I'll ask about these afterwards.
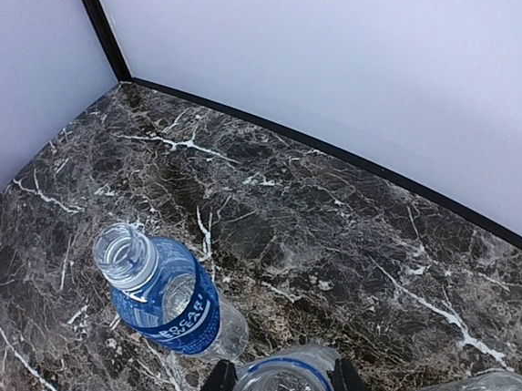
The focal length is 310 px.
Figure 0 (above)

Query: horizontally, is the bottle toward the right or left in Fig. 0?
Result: Left
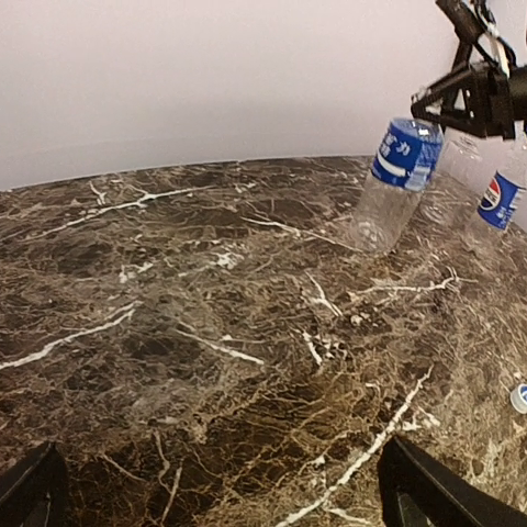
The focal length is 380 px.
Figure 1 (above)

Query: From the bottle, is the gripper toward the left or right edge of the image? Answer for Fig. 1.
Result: Left
